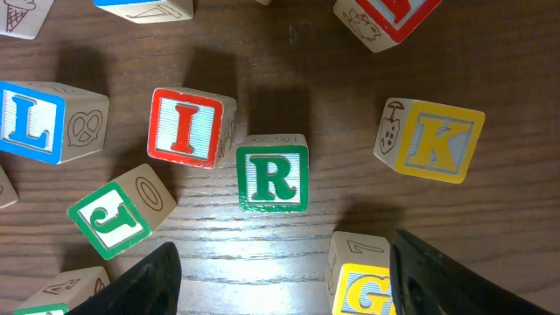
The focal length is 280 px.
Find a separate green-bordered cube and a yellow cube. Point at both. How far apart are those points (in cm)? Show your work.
Separate green-bordered cube: at (109, 221), depth: about 12.8 cm
Yellow cube: at (429, 135), depth: about 11.3 cm
Gap in the image plane: about 14.2 cm
Depth gap = 12.8 - 11.3 = 1.5 cm
Total distance = sqrt(gap in the image plane^2 + depth gap^2) = sqrt(14.2^2 + 1.5^2) = 14.3 cm
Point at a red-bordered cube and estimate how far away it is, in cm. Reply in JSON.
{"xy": [193, 114], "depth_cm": 11.5}
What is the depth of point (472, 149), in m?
0.113
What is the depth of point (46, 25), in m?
0.139
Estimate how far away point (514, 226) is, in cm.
15.2
